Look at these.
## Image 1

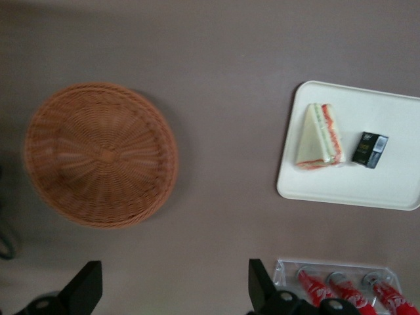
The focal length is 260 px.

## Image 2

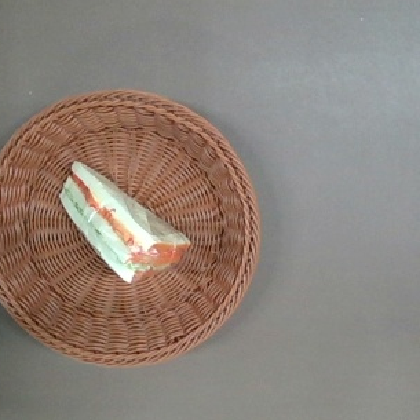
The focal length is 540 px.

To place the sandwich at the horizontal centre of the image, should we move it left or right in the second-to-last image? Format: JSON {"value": "left"}
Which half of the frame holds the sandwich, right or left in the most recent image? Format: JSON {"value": "left"}
